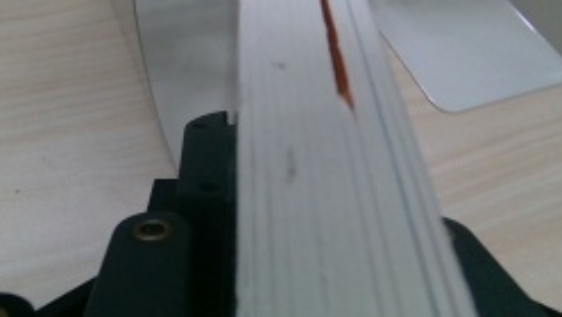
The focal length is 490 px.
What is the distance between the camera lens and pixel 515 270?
0.685 feet

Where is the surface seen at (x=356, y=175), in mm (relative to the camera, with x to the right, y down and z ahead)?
(10, 2, 70)

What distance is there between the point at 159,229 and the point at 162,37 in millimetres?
188

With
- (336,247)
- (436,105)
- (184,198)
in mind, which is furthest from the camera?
(436,105)

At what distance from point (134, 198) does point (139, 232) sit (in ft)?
0.415

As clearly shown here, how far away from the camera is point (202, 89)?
0.771 ft

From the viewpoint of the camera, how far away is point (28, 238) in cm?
18.6

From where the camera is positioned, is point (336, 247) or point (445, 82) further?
point (445, 82)

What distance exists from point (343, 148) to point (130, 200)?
0.148 meters

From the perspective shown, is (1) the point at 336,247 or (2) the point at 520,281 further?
(2) the point at 520,281

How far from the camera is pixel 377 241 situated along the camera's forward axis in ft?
0.212

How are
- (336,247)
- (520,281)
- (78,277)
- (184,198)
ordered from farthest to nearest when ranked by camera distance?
(520,281), (78,277), (184,198), (336,247)

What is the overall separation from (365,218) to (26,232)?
0.166m

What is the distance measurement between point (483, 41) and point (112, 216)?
214 mm

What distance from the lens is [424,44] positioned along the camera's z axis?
27.2 cm

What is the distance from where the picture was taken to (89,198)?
19.8 centimetres

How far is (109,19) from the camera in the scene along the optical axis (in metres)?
0.254

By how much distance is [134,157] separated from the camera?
21.2 cm

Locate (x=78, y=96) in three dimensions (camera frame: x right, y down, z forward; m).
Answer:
(-0.097, -0.030, 0.224)

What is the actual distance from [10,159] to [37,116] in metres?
0.025

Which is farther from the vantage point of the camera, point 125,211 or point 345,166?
point 125,211

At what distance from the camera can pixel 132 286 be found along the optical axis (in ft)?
0.223

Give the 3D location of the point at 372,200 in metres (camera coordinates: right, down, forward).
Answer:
(0.012, 0.006, 0.069)
